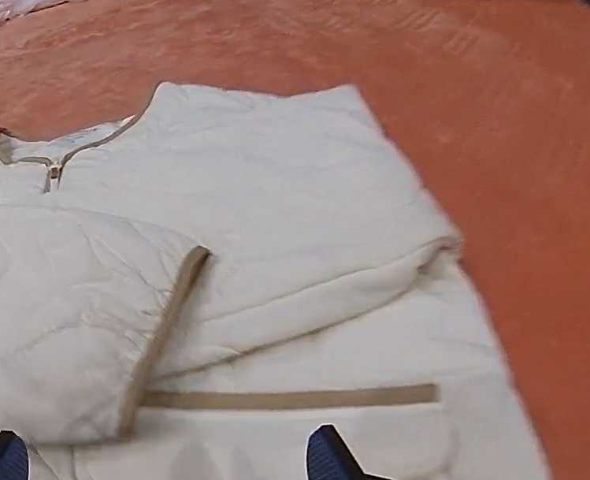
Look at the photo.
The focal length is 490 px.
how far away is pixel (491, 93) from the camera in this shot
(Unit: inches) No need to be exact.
around 19 in

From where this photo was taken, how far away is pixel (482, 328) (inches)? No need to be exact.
around 9 in

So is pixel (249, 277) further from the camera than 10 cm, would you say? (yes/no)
yes

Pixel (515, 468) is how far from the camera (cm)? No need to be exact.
around 17 cm

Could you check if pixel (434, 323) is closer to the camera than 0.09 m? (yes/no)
no

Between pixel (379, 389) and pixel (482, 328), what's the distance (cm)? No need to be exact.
around 7 cm

